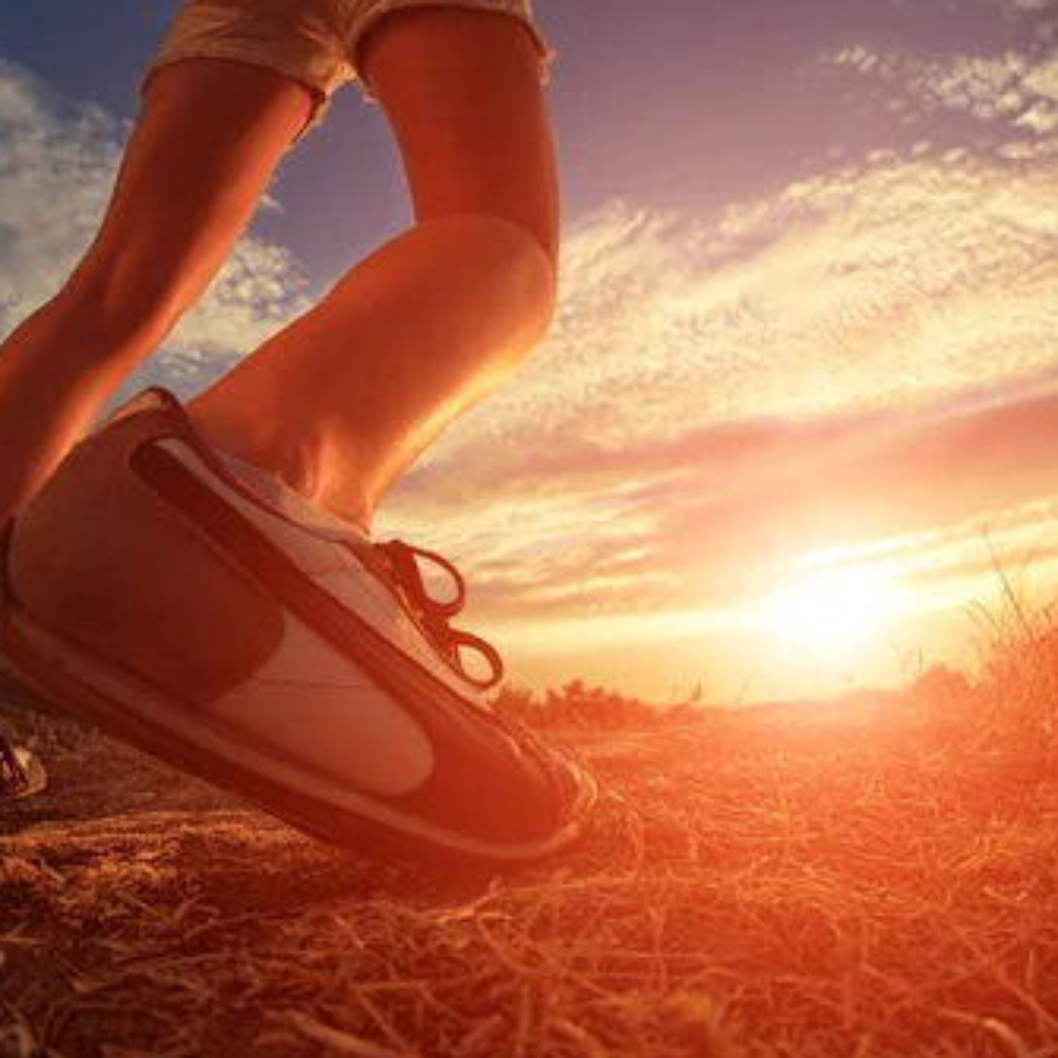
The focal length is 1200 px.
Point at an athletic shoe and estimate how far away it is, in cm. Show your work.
Position in the image: (266, 649)
Edge pixels: (33, 503), (570, 838)
Apparent size = sqrt((570 - 33)**2 + (838 - 503)**2) = 633 px
True size ~ 25.2 cm
Distance = focal length * true size / apparent size = 1200 * 25.2 / 633 = 47.8 cm
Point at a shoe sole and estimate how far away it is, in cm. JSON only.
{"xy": [213, 737], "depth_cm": 47.0}
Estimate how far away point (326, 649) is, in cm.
48.6
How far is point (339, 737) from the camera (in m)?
0.481
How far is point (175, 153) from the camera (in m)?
0.642
